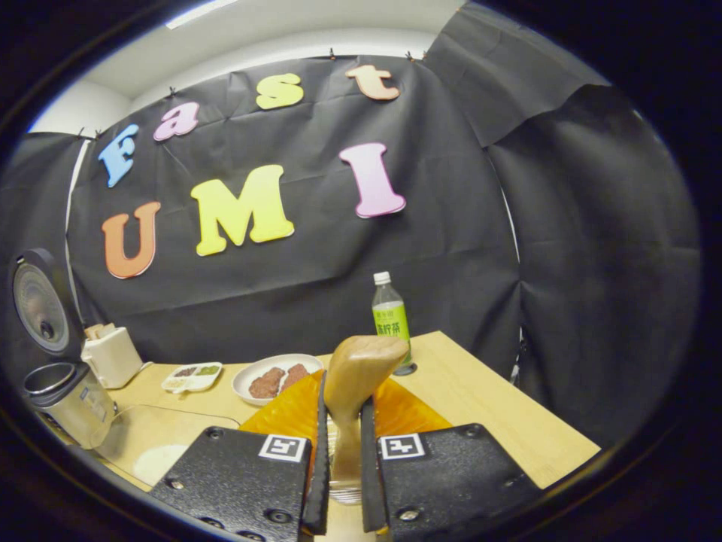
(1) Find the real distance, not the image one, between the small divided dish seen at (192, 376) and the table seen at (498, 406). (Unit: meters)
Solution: roughly 0.684 metres
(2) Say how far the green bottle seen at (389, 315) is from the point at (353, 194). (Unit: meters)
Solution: roughly 0.512 metres
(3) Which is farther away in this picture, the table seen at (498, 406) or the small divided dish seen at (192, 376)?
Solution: the small divided dish
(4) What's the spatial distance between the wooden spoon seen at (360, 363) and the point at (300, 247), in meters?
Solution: roughly 0.733 metres
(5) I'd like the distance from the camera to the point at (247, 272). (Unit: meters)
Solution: roughly 0.756 metres
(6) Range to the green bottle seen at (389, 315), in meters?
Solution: roughly 0.450 metres
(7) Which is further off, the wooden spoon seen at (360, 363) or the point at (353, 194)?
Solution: the point at (353, 194)
